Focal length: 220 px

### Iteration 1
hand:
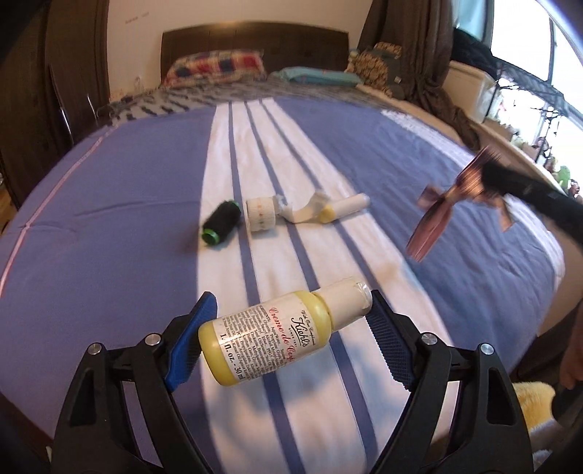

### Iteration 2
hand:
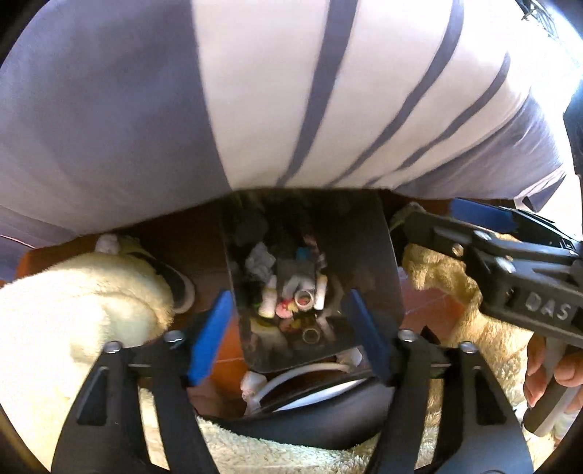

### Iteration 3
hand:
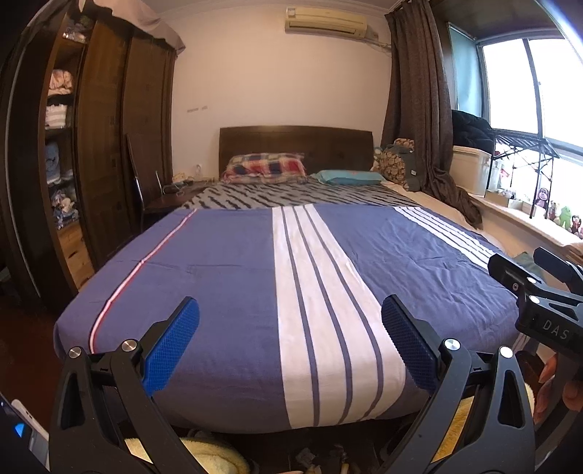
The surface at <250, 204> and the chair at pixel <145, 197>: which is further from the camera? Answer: The chair at pixel <145, 197>.
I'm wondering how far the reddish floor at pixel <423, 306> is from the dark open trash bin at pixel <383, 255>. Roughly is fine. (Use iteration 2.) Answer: 376 millimeters.
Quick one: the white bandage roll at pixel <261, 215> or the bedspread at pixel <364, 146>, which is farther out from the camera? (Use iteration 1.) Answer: The bedspread.
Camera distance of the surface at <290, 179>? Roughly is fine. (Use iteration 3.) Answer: 1669 millimeters.
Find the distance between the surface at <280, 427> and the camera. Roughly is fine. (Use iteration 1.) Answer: 105 millimeters.
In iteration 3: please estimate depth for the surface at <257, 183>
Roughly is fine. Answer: 1659 millimeters.
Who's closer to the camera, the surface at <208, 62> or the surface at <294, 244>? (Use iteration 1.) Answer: The surface at <294, 244>.
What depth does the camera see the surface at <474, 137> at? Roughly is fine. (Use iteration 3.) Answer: 1096 millimeters.
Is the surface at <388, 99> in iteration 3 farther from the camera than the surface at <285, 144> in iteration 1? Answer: Yep.
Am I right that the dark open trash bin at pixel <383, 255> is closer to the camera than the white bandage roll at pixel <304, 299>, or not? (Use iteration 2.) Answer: Yep.
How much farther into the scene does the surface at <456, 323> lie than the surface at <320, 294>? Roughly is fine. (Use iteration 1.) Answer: 56 millimeters.
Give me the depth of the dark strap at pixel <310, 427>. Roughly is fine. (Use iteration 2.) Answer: 184 millimeters.
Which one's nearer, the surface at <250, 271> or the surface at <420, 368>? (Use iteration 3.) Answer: The surface at <420, 368>.
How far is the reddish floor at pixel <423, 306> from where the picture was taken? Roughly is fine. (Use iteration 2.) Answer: 513 millimeters.
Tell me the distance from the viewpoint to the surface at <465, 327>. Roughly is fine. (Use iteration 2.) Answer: 212 millimeters.
